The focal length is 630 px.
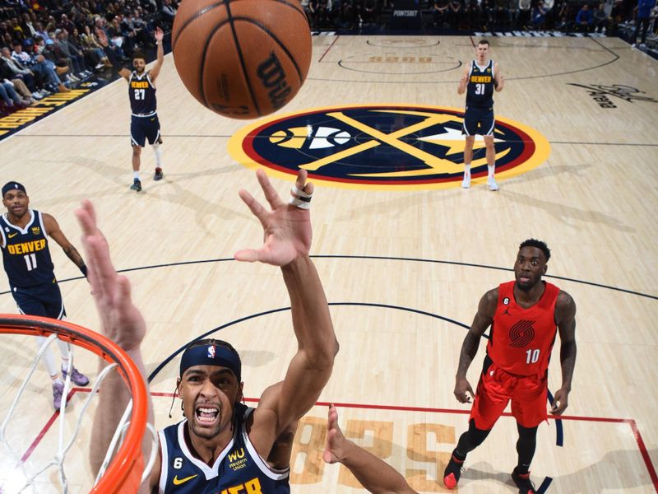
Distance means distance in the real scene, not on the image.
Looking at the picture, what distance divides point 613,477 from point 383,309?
2327 mm

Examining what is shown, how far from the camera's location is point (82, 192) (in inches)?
324

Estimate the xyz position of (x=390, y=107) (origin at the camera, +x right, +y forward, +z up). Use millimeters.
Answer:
(1158, 11859, 2634)

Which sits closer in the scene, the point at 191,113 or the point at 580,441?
the point at 580,441

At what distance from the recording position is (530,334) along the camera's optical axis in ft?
11.2

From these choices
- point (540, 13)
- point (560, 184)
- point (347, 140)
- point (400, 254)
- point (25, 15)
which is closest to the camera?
point (400, 254)

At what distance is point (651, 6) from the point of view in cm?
1683

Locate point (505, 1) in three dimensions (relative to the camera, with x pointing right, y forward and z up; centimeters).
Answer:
(595, 2116, 827)

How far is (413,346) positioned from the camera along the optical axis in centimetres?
512

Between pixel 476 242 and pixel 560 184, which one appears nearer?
pixel 476 242

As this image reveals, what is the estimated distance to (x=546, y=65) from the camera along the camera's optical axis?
50.2 ft

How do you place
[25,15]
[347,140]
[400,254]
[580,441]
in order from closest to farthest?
[580,441] < [400,254] < [347,140] < [25,15]

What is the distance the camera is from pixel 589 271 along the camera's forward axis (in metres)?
6.19

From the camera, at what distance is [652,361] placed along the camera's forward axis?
192 inches

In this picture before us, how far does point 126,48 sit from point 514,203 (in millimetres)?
13930

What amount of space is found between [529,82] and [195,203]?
886cm

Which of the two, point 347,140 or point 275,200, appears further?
point 347,140

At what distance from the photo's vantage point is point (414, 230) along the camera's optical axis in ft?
23.4

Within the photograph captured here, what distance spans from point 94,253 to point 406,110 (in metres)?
10.4

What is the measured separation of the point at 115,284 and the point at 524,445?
2.79 metres

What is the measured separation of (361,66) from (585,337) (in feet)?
38.5

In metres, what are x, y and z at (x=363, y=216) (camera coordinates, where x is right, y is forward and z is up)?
(0.41, 7.47, 0.36)

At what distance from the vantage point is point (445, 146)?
32.0ft
